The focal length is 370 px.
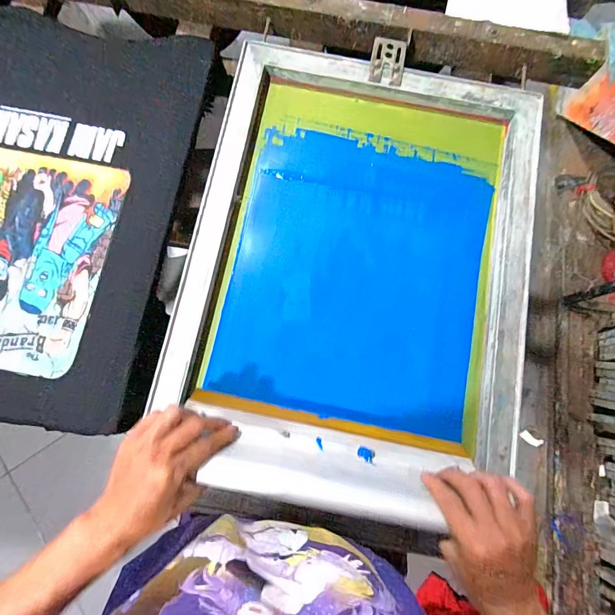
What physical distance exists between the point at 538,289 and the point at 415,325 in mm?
1295

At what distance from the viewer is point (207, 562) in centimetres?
30.0

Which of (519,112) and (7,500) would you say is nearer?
(519,112)

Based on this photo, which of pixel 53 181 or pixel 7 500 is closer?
pixel 53 181

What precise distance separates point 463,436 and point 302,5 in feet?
2.266

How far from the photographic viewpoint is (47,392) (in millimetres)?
499

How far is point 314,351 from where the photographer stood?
52.7 centimetres

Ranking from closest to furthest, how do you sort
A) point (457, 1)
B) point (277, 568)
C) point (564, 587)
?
1. point (277, 568)
2. point (457, 1)
3. point (564, 587)

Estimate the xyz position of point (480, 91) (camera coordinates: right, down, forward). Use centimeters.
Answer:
(26.7, -33.3, 56.7)

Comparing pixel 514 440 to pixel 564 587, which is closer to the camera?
pixel 514 440

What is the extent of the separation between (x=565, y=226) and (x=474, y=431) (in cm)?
141.5

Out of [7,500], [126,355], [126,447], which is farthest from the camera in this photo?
[7,500]

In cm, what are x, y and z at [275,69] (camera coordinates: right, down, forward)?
(-4.9, -36.7, 56.7)

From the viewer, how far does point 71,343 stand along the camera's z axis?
19.88 inches

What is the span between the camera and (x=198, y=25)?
61.7 cm

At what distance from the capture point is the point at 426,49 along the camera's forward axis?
1.938 ft

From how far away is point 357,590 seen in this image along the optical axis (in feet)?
0.984

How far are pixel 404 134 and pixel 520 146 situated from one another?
177 mm

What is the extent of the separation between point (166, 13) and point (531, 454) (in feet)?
5.530

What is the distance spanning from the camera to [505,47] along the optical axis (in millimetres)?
575

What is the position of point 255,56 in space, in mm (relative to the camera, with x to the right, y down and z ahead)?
(-80, -388, 569)

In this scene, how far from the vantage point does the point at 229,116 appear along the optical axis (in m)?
0.552

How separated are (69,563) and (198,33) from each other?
751 millimetres
